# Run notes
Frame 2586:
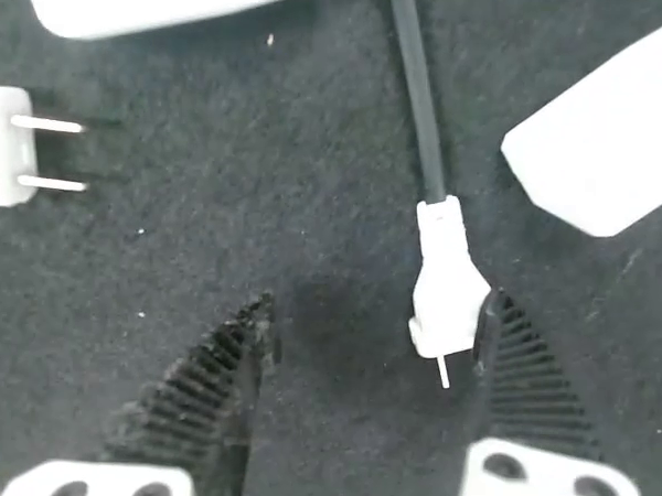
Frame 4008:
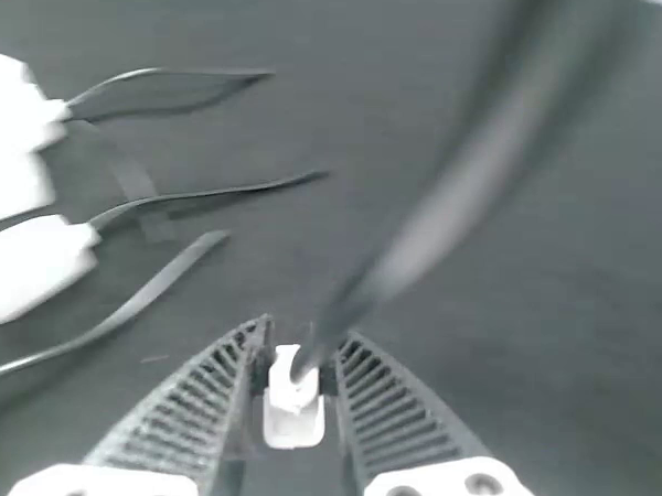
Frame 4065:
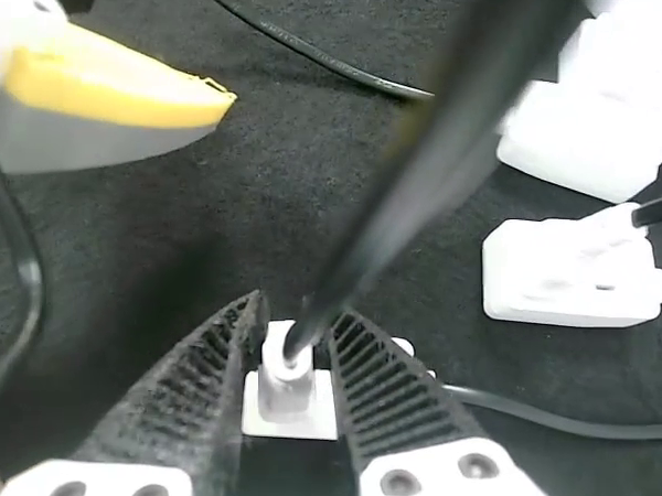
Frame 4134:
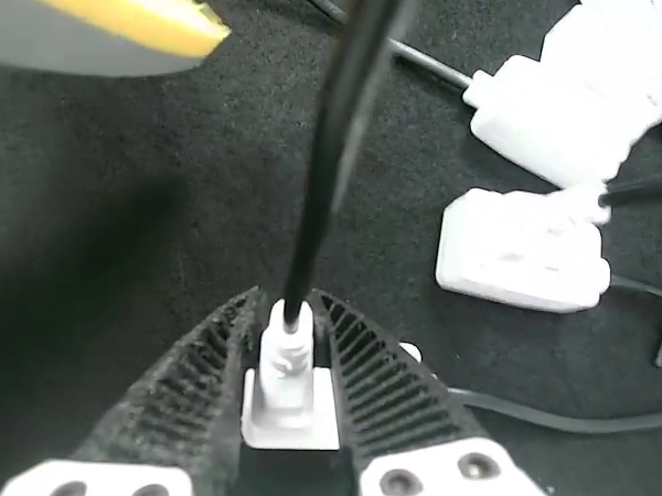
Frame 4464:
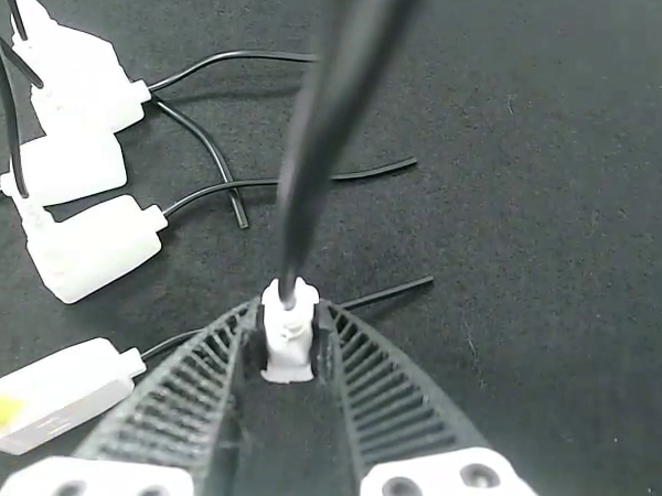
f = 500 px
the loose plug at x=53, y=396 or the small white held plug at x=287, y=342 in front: small white held plug
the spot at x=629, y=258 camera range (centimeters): 23.3
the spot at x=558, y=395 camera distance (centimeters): 20.4
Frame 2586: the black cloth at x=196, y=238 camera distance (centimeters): 12.5
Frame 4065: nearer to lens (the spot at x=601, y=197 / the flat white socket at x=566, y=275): flat white socket at x=566, y=275
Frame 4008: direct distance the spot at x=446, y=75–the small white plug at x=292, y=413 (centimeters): 24.2
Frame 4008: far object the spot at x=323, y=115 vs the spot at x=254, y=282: spot at x=323, y=115
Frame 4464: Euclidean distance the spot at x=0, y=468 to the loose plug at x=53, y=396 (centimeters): 4.7
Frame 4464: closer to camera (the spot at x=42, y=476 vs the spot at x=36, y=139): spot at x=42, y=476
